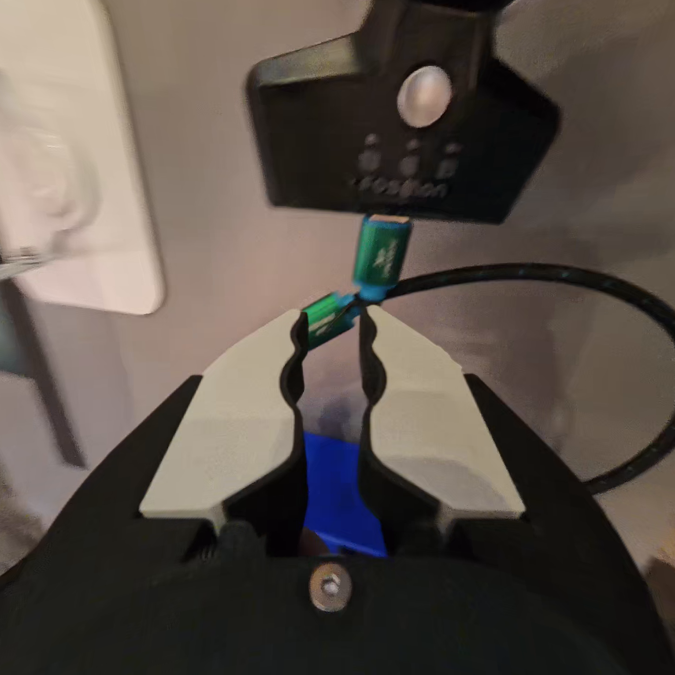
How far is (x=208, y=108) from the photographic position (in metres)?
0.232

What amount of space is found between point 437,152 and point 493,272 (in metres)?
0.053

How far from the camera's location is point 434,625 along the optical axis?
0.045m

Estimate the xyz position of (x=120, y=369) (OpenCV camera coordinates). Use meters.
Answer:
(-0.223, 0.033, 0.359)

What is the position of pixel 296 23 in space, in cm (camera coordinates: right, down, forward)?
(-2.3, -17.5, 20.0)

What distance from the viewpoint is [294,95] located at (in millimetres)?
97

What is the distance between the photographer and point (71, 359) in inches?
14.79

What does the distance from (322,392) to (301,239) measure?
0.411 feet

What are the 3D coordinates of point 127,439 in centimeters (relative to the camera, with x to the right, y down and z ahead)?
(-4.5, 2.2, 7.4)

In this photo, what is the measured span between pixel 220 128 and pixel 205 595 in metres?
0.262

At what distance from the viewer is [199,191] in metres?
0.257

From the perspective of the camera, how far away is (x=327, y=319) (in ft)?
0.491

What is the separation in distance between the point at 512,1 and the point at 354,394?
0.237m

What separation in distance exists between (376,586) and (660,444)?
178 mm

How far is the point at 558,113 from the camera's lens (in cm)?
11.2

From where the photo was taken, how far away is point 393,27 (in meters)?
0.091

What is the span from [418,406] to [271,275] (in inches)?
8.13

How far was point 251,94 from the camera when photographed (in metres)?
0.099
